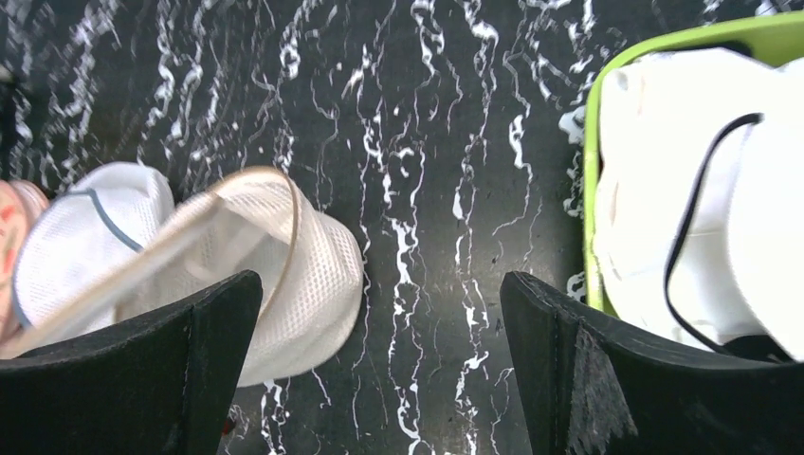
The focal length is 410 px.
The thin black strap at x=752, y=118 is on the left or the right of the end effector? The thin black strap at x=752, y=118? right.
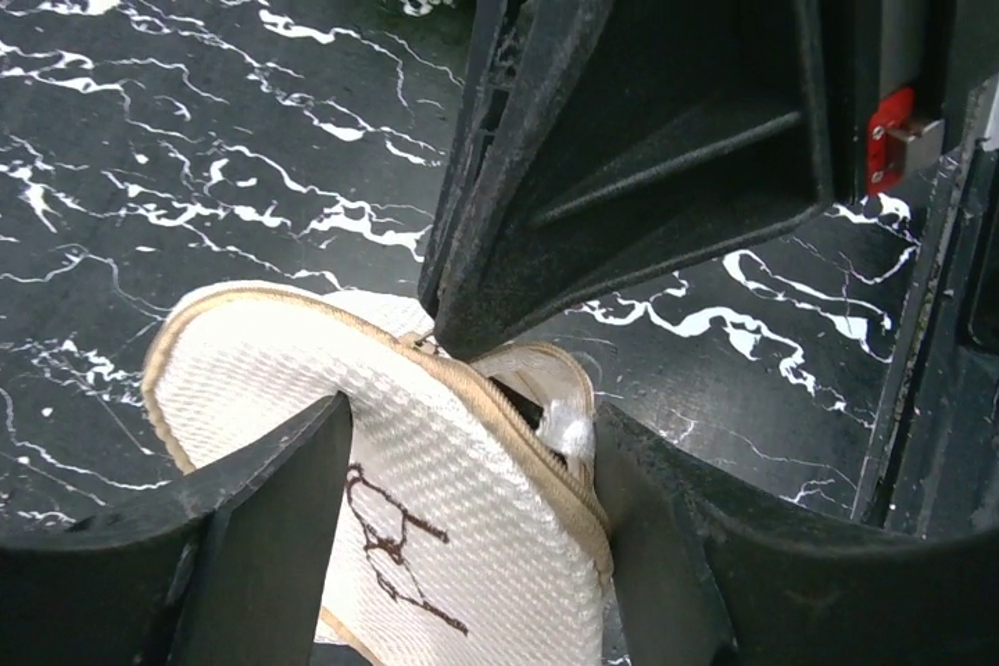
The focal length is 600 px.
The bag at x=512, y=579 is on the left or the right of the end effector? The bag at x=512, y=579? right.
